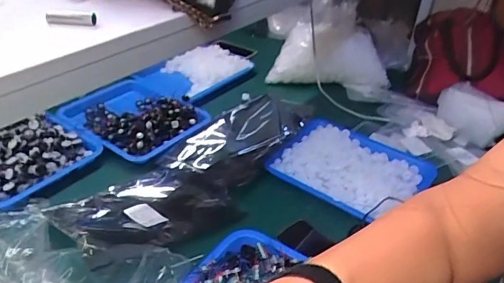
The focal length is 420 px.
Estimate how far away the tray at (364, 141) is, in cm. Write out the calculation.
Edge pixels: (294, 135), (426, 188)
Real size ≈ 31.0 cm
Size in the image = √((426 − 294)² + (188 − 135)²) = 142 px
Depth = focal length × real size ÷ size in the image = 420 × 31.0 ÷ 142 = 91.7 cm
